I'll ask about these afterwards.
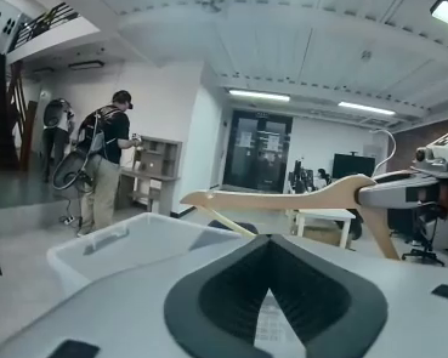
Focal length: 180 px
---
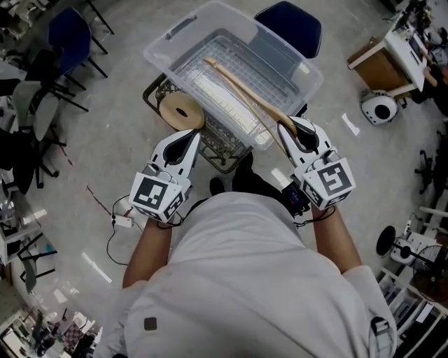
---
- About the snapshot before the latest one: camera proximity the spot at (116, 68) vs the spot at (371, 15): the spot at (371, 15)
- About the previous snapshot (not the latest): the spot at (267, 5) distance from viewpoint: 4.5 ft
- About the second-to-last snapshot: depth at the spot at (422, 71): 4.5 ft
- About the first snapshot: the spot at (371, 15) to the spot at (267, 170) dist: 13.0 ft
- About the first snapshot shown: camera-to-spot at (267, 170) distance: 15.3 ft
